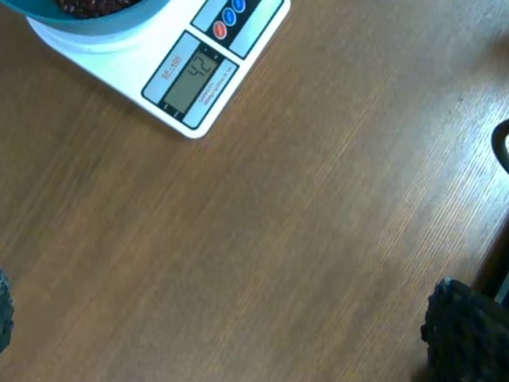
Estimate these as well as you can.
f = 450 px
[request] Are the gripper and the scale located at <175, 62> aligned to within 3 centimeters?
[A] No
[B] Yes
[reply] A
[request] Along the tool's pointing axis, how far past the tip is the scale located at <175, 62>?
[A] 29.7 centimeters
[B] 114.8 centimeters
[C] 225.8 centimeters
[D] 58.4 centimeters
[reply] A
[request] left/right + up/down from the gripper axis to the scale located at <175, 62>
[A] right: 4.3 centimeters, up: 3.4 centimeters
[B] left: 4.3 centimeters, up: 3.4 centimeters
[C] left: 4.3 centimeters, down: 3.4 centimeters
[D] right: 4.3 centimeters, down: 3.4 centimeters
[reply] C
